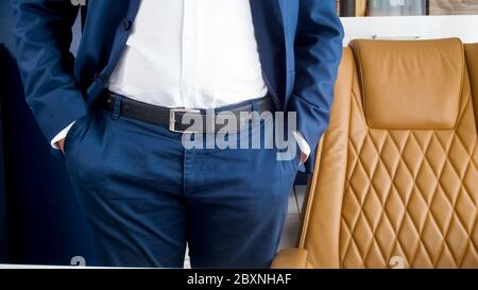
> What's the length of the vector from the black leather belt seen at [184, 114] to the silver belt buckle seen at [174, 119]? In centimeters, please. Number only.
2.4
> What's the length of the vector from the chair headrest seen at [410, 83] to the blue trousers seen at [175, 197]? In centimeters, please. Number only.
73.5
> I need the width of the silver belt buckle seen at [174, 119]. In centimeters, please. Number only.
6.0
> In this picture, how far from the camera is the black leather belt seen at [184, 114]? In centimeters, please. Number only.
151.6
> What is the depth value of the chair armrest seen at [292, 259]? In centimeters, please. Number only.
155.0
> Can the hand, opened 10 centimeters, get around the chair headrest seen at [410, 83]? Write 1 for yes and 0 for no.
0
